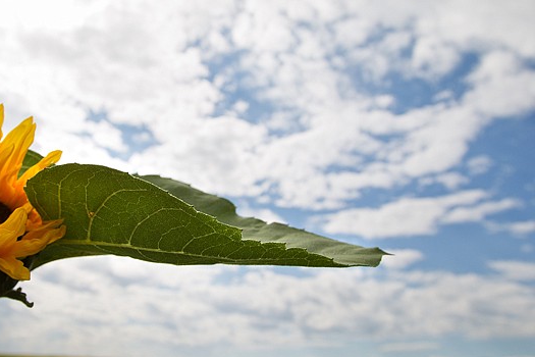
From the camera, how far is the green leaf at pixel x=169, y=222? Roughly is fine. 350 millimetres
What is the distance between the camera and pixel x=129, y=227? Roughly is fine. 361 millimetres
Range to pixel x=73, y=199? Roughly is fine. 360 millimetres
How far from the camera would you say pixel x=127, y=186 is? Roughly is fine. 345 millimetres
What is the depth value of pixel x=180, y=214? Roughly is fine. 344 millimetres
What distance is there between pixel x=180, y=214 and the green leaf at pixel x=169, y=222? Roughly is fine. 8 millimetres
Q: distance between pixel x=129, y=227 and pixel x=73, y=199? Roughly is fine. 26 millimetres
